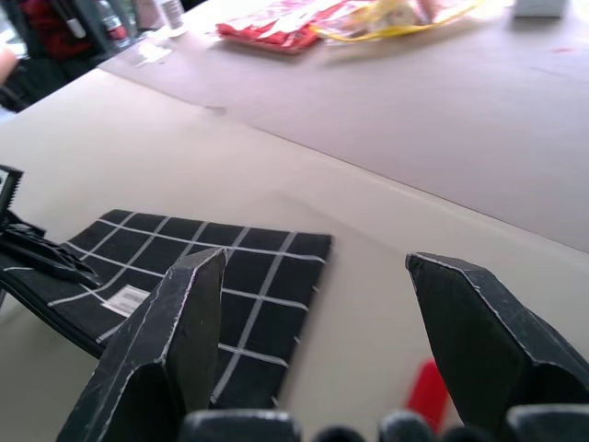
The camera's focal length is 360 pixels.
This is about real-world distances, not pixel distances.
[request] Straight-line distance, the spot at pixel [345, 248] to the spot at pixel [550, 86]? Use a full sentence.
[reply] Measured in 3D, the distance from the spot at pixel [345, 248] to the spot at pixel [550, 86] is 21.3 cm.
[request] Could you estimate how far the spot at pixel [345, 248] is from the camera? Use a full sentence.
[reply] Looking through the camera, the spot at pixel [345, 248] is about 23.4 cm away.
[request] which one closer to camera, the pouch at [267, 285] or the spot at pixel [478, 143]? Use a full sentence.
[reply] Looking at the pouch at [267, 285] and the spot at pixel [478, 143], what sits nearer the lens is the pouch at [267, 285].
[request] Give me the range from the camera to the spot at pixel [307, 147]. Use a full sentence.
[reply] Seen from the camera, the spot at pixel [307, 147] lies at a depth of 31.5 cm.
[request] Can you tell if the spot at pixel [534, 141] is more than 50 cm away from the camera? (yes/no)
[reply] No
